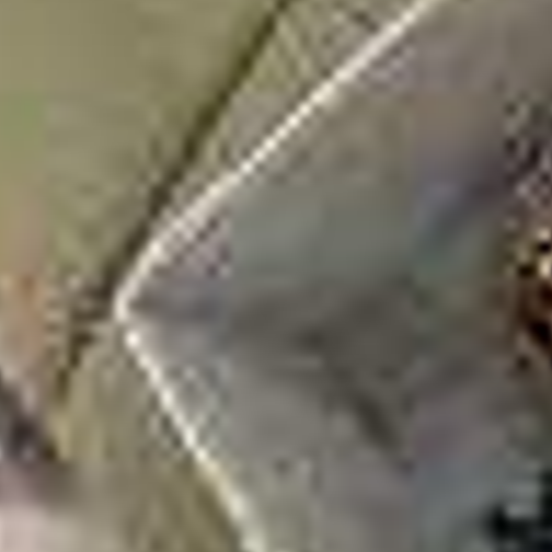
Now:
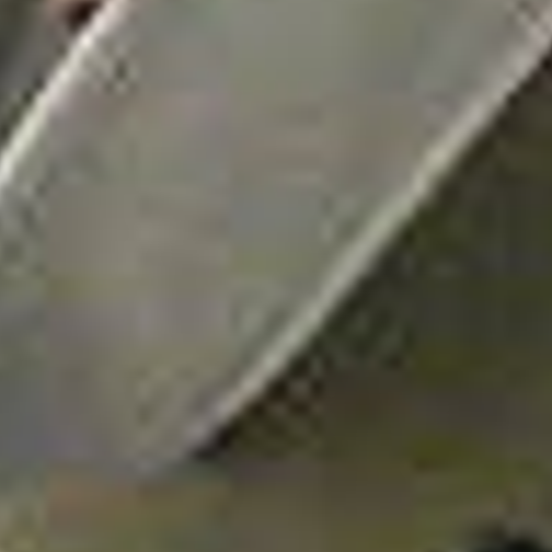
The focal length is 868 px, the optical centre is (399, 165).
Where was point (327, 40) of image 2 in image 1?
out of view
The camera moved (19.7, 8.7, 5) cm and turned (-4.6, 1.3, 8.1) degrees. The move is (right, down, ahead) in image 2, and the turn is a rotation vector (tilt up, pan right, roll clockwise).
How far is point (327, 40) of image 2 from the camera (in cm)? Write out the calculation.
In image 1: out of view, so can't triangulate
Depth by eye: about 21.0 cm
